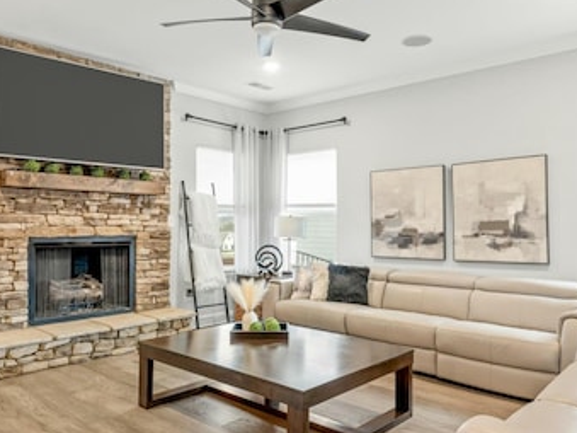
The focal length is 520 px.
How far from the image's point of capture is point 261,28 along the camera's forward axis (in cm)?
310

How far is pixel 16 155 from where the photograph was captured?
14.9 ft

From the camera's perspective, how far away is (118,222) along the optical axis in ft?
17.4

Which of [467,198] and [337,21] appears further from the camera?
[467,198]

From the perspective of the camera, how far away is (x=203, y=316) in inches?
242

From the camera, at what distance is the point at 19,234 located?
4.60m

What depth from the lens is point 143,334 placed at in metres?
5.01

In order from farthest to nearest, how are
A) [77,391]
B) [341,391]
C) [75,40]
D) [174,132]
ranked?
[174,132]
[75,40]
[77,391]
[341,391]

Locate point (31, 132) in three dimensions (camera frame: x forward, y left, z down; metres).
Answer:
(4.63, 2.30, -0.75)

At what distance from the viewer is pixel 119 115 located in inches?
208

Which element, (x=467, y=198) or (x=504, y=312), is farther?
(x=467, y=198)

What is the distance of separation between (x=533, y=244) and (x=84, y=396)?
3958mm

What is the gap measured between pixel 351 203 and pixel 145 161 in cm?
240

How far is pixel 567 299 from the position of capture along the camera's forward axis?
4.04 meters

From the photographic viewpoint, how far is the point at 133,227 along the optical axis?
17.8ft

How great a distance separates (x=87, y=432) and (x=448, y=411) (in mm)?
2276

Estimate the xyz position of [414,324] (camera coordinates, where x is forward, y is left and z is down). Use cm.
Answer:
(422, -104, 89)

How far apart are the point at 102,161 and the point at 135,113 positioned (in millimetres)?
650

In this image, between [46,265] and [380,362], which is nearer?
[380,362]

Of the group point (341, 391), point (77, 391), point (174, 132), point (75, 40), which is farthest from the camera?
point (174, 132)

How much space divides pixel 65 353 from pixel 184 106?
308cm

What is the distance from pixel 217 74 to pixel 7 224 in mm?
2593

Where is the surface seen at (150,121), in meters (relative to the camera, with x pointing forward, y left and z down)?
(5.55, 1.48, -1.01)
